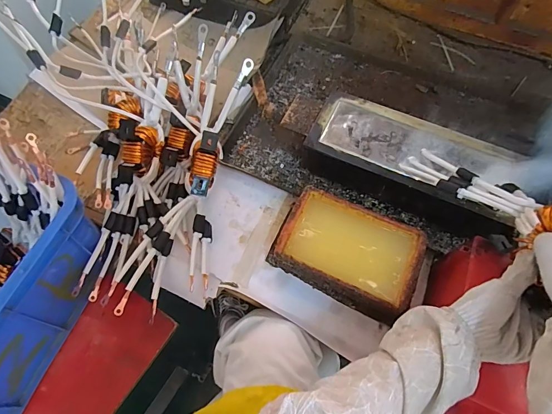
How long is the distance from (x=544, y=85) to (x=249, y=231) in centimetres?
72.3

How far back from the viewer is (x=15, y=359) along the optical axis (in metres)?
0.51

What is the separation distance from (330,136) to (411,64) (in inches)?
13.13

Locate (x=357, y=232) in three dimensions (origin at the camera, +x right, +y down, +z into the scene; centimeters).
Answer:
(12.3, 3.9, 54.7)

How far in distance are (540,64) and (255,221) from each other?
2.461 ft

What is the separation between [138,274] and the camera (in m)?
0.55

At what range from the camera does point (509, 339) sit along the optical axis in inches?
15.59

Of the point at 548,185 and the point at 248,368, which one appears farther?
the point at 548,185

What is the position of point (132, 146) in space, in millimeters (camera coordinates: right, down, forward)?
(-233, -99, 572)

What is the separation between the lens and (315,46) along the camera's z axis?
2.664 feet

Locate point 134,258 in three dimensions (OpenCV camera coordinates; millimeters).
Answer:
(-221, 81, 551)

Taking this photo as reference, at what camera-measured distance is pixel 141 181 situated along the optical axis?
603 millimetres

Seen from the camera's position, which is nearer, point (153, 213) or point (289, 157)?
point (153, 213)

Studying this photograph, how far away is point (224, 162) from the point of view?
644mm

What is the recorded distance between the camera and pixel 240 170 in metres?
0.65

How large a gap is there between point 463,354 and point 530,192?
32.9cm

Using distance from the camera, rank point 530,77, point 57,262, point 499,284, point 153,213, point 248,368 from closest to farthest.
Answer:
1. point 499,284
2. point 248,368
3. point 57,262
4. point 153,213
5. point 530,77

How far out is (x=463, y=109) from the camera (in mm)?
736

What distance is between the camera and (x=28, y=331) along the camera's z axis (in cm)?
52.4

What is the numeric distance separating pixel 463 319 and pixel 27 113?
850 millimetres

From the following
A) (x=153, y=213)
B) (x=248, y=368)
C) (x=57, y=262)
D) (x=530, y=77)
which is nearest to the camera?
(x=248, y=368)

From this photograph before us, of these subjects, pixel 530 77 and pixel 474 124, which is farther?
pixel 530 77

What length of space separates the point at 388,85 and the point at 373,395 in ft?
2.06
